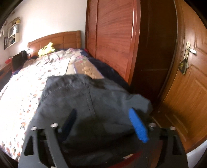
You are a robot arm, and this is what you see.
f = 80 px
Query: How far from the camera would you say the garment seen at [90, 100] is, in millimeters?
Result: about 170 millimeters
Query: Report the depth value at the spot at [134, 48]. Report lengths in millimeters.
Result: about 337 millimeters
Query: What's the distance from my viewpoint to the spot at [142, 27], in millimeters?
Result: about 256 millimeters
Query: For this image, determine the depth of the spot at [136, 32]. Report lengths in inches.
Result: about 11.2 inches
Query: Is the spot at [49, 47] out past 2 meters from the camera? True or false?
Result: false
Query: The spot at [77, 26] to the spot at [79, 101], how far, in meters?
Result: about 2.142 meters
